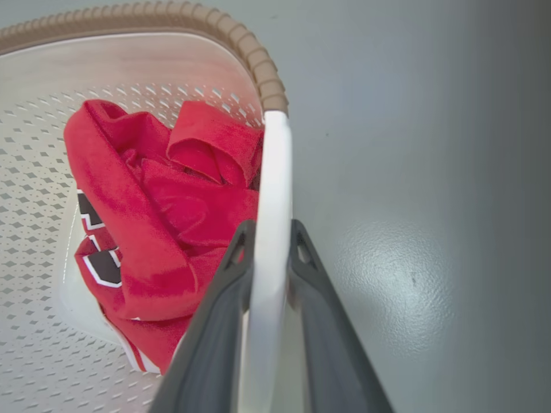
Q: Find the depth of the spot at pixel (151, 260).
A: 16 cm.
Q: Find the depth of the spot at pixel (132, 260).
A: 17 cm.
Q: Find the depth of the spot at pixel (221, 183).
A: 19 cm.
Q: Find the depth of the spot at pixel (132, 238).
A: 17 cm.
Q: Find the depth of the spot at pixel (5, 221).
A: 24 cm.
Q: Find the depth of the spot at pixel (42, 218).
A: 27 cm.
